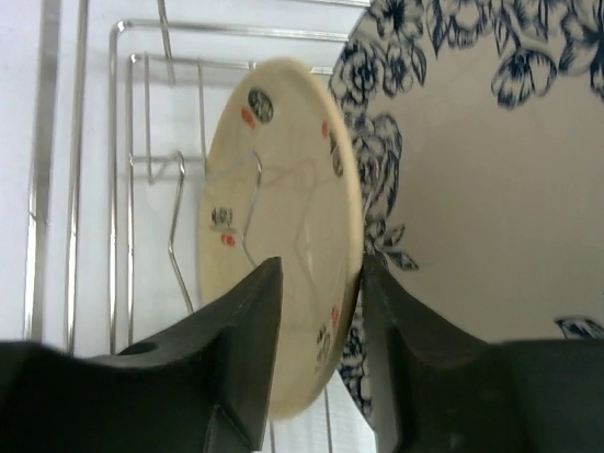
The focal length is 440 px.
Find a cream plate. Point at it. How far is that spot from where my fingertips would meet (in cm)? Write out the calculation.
Where the fingertips would meet: pixel (321, 266), depth: about 14.9 cm
Cream plate: pixel (281, 219), depth: about 19.5 cm
Forward = object depth - fingertip depth = 19.5 - 14.9 = 4.6 cm
Right of the fingertips: about -2.0 cm
Down from the fingertips: about -1.5 cm
Straight-line distance = sqrt(forward^2 + right^2 + down^2) = sqrt(4.6^2 + (-2.0)^2 + (-1.5)^2) = 5.2 cm
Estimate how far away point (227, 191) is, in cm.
23.6
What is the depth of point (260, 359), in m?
0.11
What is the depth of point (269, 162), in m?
0.20
